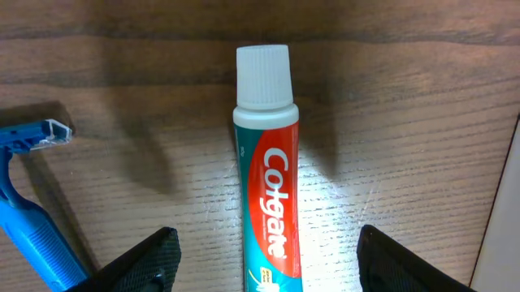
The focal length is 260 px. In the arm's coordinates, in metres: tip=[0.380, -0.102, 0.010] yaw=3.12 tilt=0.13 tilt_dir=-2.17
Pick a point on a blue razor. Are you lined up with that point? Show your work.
Blue razor: at (33, 212)
Spot straight below the gripper: (258, 235)
Error right in the picture ≈ -0.081 m
Error up in the picture ≈ 0.009 m
Picture right, in the arm's axes = (cos(yaw), sin(yaw)) = (cos(3.12), sin(3.12)) = (-1.000, 0.022)
Picture up, in the arm's axes = (-sin(yaw), cos(yaw)) = (-0.022, -1.000)
Move = error right × picture right + error up × picture up = -0.081 × (-1.000, 0.022) + 0.009 × (-0.022, -1.000) = (0.081, -0.011) m
New position = tip + move = (0.380, -0.102) + (0.081, -0.011) = (0.461, -0.113) m
Distance to move = √(0.081² + (-0.011)²) = 0.082 m
Lined up (within 0.02 m)? 0.082 ≥ 0.02, so no
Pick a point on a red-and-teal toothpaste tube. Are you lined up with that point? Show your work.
Red-and-teal toothpaste tube: at (270, 202)
Spot straight below the gripper: (258, 235)
Error right in the picture ≈ 0.004 m
Error up in the picture ≈ 0.015 m
Picture right, in the arm's axes = (cos(yaw), sin(yaw)) = (cos(3.12), sin(3.12)) = (-1.000, 0.022)
Picture up, in the arm's axes = (-sin(yaw), cos(yaw)) = (-0.022, -1.000)
Move = error right × picture right + error up × picture up = 0.004 × (-1.000, 0.022) + 0.015 × (-0.022, -1.000) = (-0.004, -0.015) m
New position = tip + move = (0.380, -0.102) + (-0.004, -0.015) = (0.376, -0.117) m
Distance to move = √((-0.004)² + (-0.015)²) = 0.016 m
Lined up (within 0.02 m)? 0.016 < 0.02, so yes
